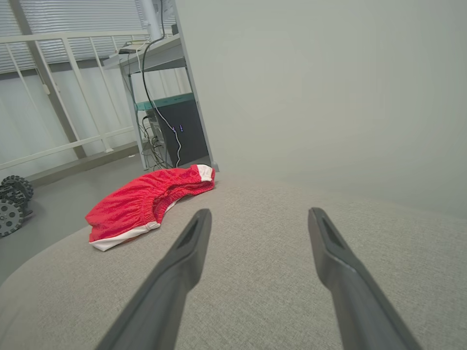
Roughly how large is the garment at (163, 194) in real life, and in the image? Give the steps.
Real size ~ 24.6 cm
Edge pixels: (91, 229), (214, 171)
Apparent size = sqrt((214 - 91)**2 + (229 - 171)**2) = 136 px
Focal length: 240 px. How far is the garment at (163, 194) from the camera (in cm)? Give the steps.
Distance = focal length * real size / apparent size = 240 * 24.6 / 136 = 43.4 cm
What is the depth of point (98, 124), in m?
2.477
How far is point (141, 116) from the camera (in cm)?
190.7
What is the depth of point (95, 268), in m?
0.327
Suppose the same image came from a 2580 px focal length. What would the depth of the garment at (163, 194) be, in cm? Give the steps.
Distance = focal length * real size / apparent size = 2580 * 24.6 / 136 = 466.7 cm
